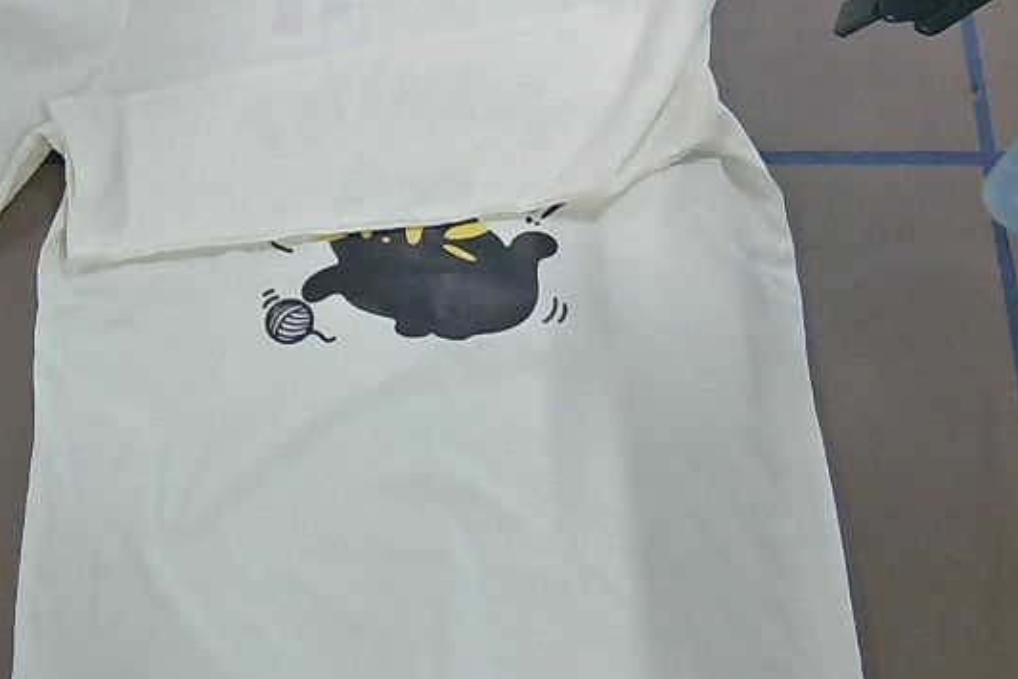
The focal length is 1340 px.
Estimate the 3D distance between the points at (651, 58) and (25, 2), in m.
0.43
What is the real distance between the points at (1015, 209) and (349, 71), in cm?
48.1
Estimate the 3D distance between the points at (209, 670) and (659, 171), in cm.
43.0
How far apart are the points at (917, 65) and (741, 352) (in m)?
0.26
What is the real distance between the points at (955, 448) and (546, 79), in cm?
35.9
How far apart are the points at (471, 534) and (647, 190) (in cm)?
26.1
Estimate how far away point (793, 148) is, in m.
0.90
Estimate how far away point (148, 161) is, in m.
0.89
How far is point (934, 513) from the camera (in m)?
0.82
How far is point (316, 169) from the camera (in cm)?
89.1
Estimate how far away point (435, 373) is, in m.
0.84
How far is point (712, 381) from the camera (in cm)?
84.1
